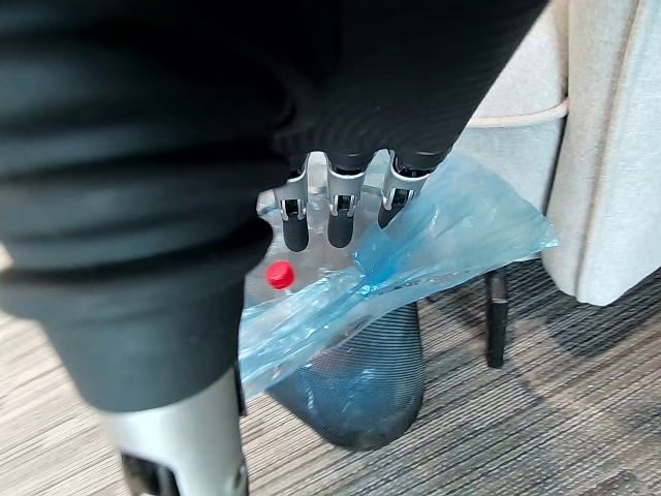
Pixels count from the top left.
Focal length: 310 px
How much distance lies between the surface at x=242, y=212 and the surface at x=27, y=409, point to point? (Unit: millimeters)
~937 mm
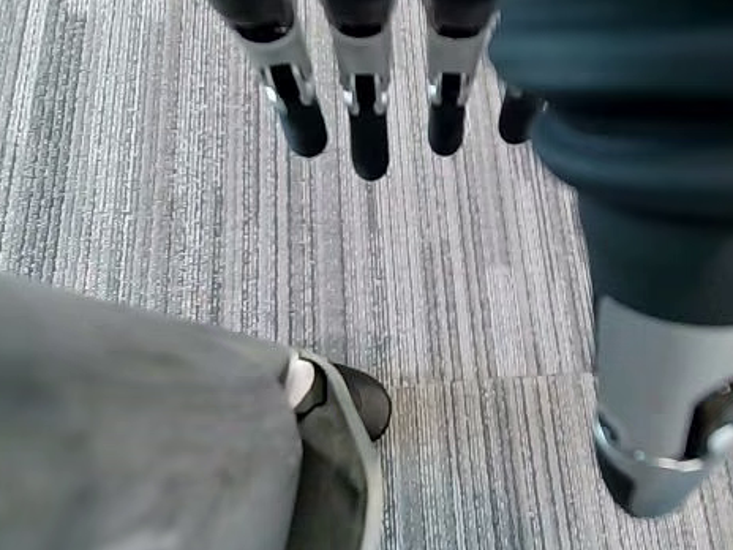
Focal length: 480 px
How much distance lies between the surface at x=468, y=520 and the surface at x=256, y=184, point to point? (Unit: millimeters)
~349 mm
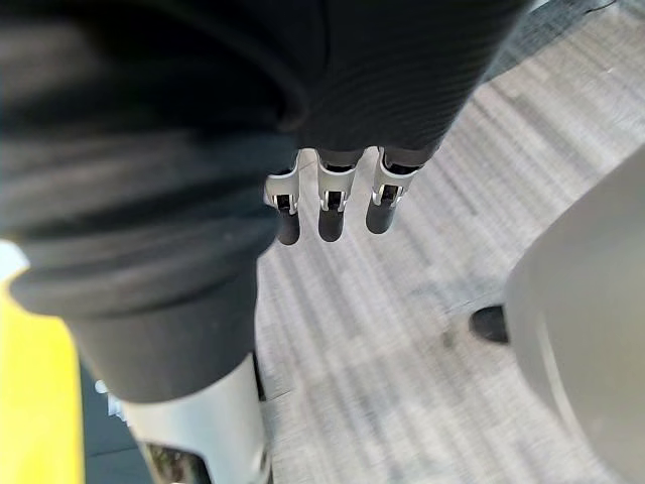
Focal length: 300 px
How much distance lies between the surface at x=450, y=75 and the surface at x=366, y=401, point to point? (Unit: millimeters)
~583 mm
